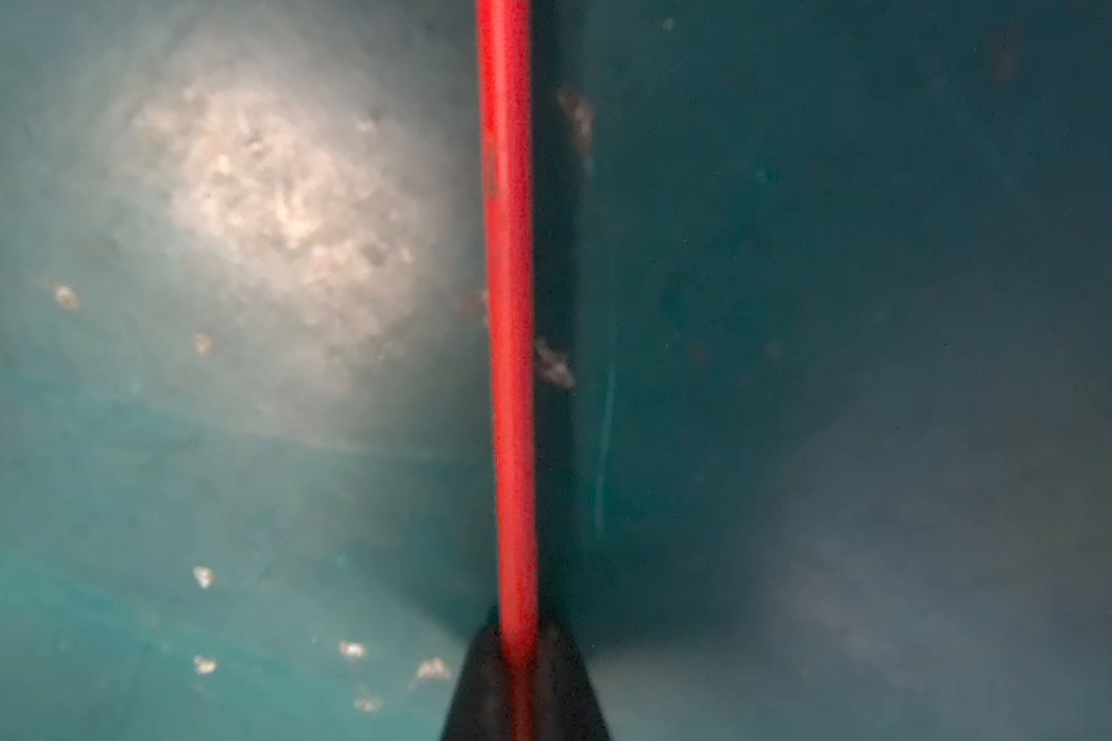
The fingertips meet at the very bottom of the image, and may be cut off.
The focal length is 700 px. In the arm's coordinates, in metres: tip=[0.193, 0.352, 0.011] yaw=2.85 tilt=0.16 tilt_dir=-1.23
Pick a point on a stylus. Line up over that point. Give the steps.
Stylus: pixel (505, 122)
Going straight down, the gripper lands at: (512, 664)
Gap right in the image ~ 0.000 m
Gap up in the image ~ 0.070 m
Image right, in the arm's axes = (cos(yaw), sin(yaw)) = (cos(2.85), sin(2.85)) = (-0.958, 0.287)
Image up, in the arm's axes = (-sin(yaw), cos(yaw)) = (-0.287, -0.958)
Move = gap right * image right + gap up * image up = 0.000 * (-0.958, 0.287) + 0.070 * (-0.287, -0.958) = (-0.020, -0.067) m
Target = tip + move = (0.193, 0.352) + (-0.020, -0.067) = (0.173, 0.285) m
Length of the move = sqrt((-0.020)**2 + (-0.067)**2) = 0.070 m
Lined up before the move (within 0.02 m)? 0.070 >= 0.02, so no
